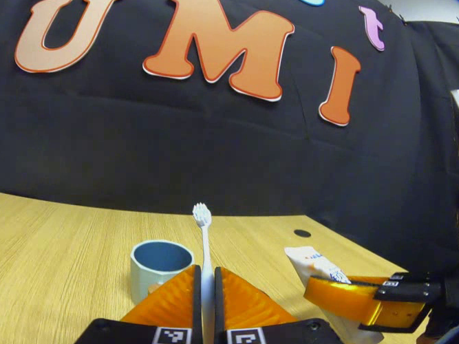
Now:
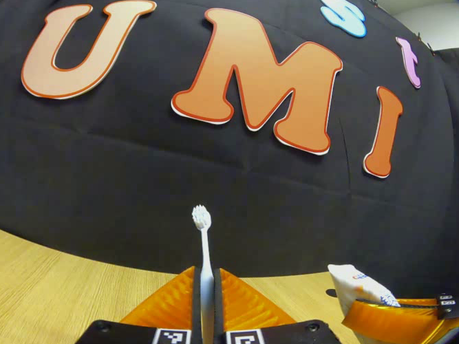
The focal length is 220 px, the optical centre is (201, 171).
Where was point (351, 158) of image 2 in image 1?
[306, 105]
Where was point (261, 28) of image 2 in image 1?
[218, 2]
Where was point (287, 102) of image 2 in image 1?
[241, 59]
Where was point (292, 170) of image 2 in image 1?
[249, 115]
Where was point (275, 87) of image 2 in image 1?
[229, 47]
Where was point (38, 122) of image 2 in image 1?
[34, 93]
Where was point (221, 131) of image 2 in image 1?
[184, 85]
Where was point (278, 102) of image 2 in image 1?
[232, 59]
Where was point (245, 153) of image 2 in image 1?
[206, 101]
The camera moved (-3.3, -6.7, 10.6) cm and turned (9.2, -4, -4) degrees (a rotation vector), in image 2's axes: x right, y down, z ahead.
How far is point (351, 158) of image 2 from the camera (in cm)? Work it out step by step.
Match in image 1: (306, 105)
Lens distortion: too large to triangulate
Depth ≈ 50.8 cm
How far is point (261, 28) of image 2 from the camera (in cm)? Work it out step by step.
Match in image 1: (218, 2)
Lens distortion: too large to triangulate
Depth ≈ 42.5 cm
